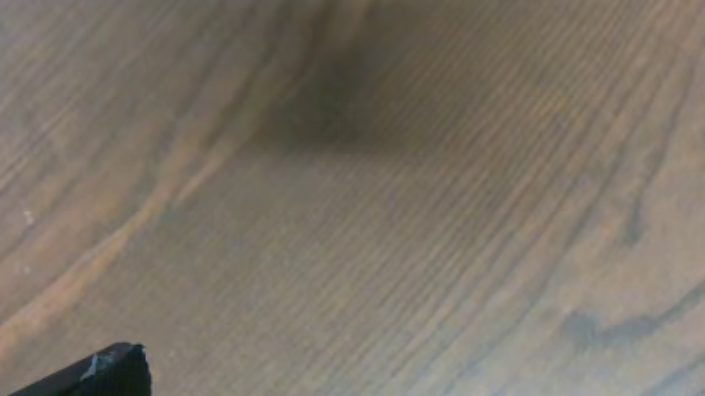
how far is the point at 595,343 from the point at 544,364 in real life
The distance is about 2.7cm.

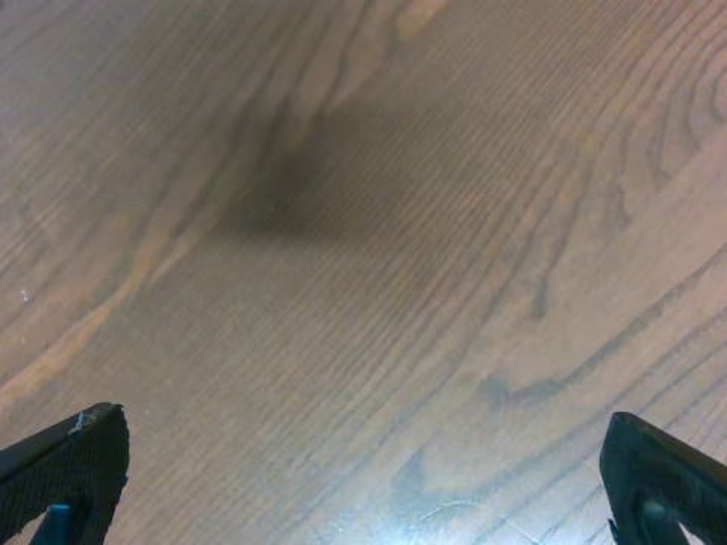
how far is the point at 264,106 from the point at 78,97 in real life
The distance is about 13.0cm.

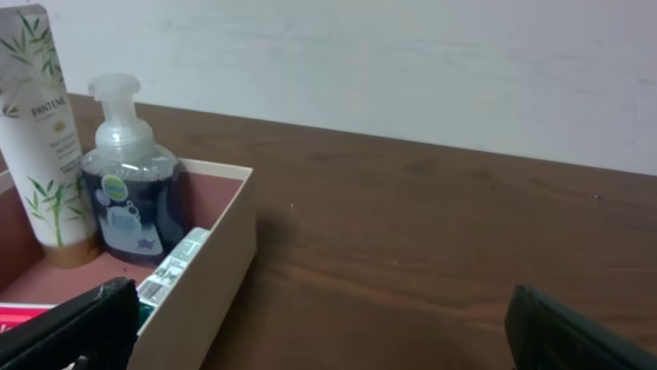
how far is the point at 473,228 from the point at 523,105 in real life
The distance is about 23.2cm.

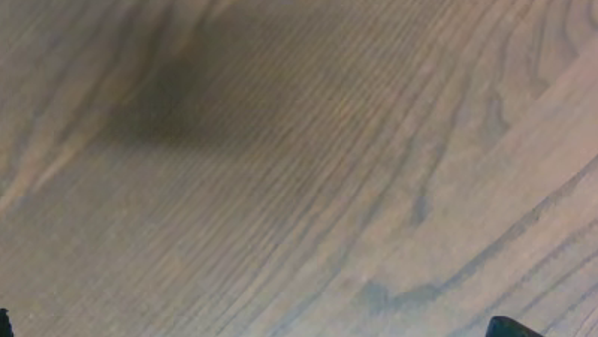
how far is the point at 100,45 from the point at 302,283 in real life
The distance is about 19.8cm.

